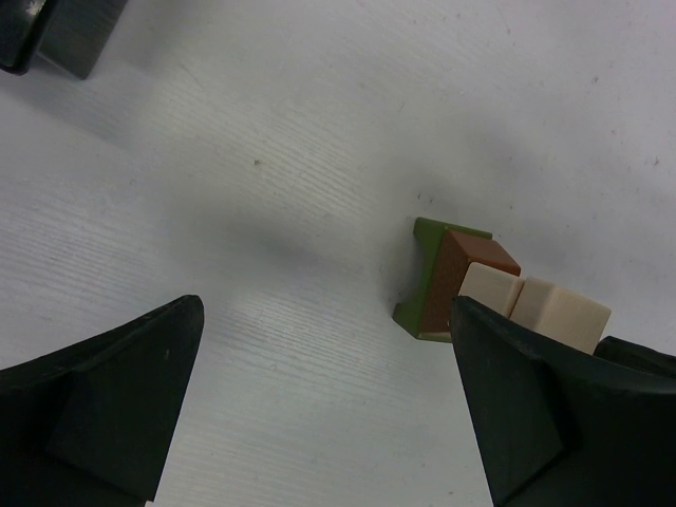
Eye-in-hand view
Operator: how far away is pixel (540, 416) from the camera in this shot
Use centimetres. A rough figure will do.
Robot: 8 centimetres.
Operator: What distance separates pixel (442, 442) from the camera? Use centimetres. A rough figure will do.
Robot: 26 centimetres.
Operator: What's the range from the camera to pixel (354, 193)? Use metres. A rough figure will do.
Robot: 0.21 metres.
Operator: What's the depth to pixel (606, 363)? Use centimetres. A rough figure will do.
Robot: 9 centimetres.
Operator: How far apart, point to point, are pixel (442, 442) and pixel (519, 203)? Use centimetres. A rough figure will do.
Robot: 16 centimetres.
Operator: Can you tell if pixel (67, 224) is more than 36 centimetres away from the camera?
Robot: Nope.
